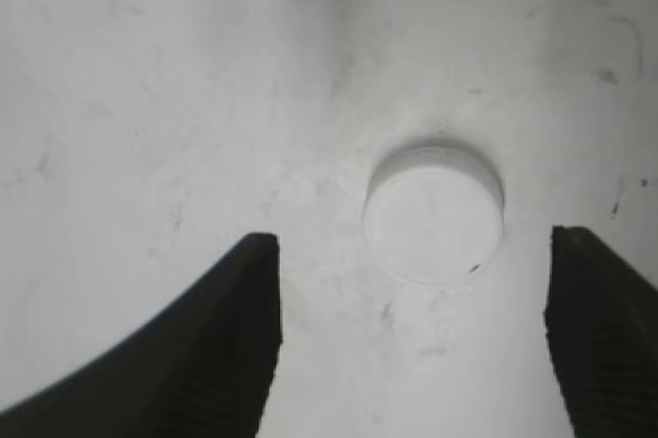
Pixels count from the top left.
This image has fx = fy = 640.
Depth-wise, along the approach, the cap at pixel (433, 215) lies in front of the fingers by 4.9 cm.
